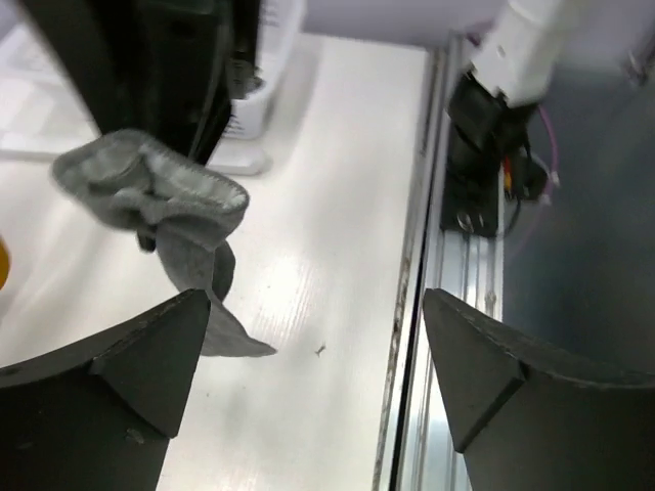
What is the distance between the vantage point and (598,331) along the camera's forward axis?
430 millimetres

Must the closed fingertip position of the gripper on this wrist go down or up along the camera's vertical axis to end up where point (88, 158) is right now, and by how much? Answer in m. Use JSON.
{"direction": "up", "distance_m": 0.045}

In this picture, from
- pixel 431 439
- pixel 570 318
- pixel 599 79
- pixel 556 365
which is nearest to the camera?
pixel 556 365

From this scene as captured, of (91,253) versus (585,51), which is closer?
(91,253)

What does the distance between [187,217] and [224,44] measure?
0.186 ft

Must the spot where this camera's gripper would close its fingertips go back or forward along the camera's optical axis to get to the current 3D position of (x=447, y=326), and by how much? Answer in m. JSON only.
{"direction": "back", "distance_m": 0.025}

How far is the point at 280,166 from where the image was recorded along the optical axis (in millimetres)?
534

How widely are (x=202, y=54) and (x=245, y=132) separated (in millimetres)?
436

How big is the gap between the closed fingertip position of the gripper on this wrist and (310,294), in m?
0.299

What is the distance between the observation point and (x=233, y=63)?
15.8 cm

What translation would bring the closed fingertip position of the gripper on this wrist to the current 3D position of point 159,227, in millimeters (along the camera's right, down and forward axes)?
(-55, -25, -7)

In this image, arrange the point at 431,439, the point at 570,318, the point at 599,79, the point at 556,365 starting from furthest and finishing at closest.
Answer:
1. the point at 599,79
2. the point at 570,318
3. the point at 431,439
4. the point at 556,365

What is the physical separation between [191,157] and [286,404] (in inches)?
11.87

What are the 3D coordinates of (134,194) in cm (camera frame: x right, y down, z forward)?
(-6.2, -1.8, 12.7)

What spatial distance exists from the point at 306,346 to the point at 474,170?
28.9cm

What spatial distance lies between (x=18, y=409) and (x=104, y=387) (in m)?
0.023

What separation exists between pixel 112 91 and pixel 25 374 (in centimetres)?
9.1

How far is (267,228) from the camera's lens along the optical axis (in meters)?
0.486

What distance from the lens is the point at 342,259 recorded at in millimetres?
468

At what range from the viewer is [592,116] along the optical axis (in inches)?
23.09

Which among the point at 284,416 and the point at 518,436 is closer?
the point at 518,436

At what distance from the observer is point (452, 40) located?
66.6 centimetres

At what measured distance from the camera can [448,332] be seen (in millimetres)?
123

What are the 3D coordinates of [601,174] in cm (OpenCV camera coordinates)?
(36.5, -10.4, 53.4)

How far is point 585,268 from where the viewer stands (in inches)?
18.37

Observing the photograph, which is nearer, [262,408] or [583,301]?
[262,408]

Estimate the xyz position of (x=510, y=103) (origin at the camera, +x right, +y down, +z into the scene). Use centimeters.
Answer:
(17.5, -14.4, 38.7)
